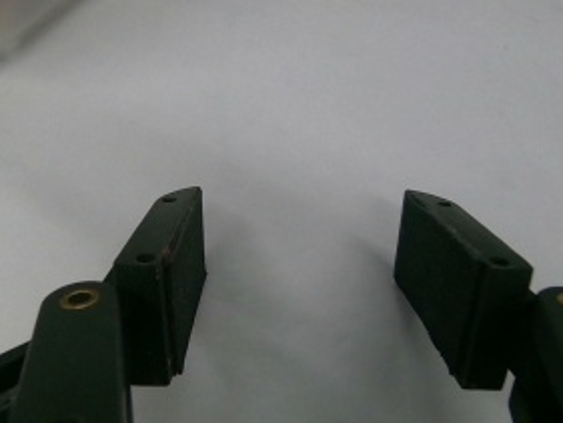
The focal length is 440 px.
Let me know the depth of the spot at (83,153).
12.7 centimetres

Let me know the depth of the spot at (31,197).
11.9 centimetres

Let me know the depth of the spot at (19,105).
13.4 centimetres

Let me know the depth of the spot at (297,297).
11.1 centimetres

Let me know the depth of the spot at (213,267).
11.3 centimetres

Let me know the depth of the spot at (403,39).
15.9 centimetres

